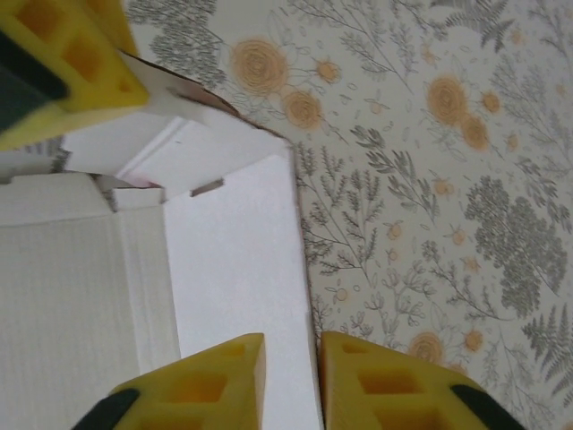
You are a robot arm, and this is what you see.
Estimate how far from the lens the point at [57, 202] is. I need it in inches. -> It's about 7.5 inches away.
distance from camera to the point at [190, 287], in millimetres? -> Maybe 190 millimetres.
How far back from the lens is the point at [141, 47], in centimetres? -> The point at [141, 47] sits about 21.4 centimetres away.
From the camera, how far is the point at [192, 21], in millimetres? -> About 227 millimetres from the camera.
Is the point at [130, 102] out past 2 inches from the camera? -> yep
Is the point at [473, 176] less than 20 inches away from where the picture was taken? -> yep
